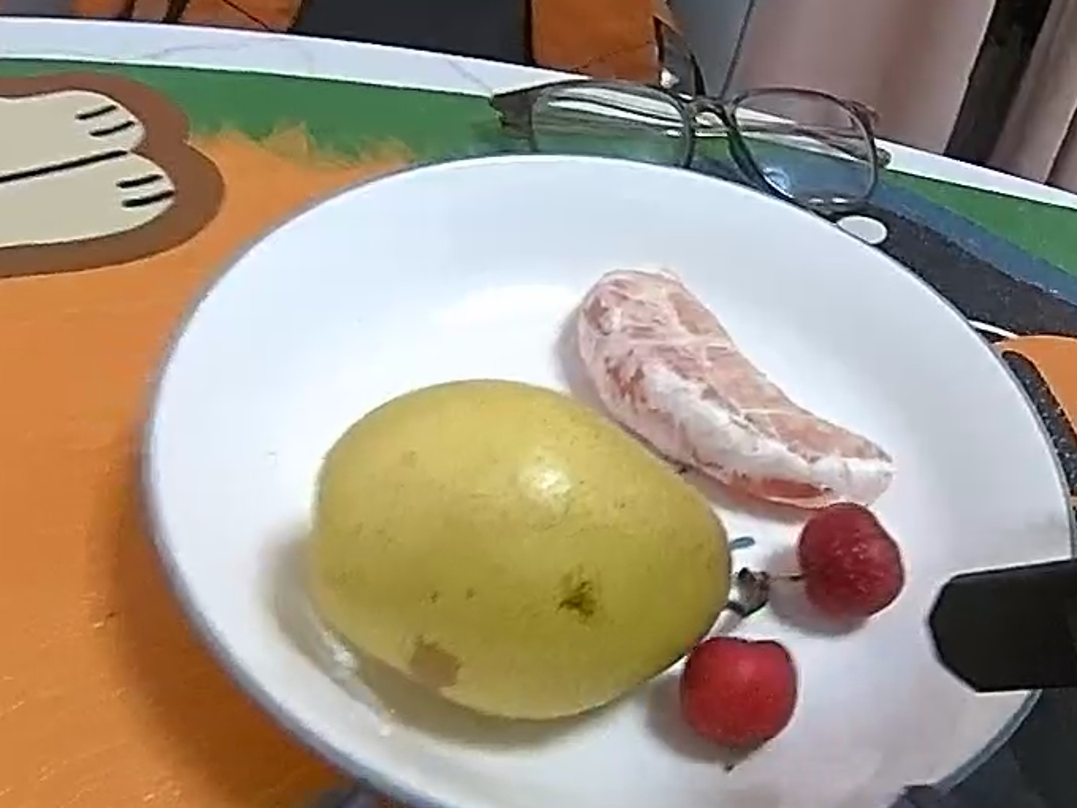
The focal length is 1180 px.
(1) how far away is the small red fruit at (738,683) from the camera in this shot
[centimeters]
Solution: 22.9 cm
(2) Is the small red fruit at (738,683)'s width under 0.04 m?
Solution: Yes
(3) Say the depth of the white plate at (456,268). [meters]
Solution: 0.301 m
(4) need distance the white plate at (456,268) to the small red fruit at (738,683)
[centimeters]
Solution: 13.9 cm
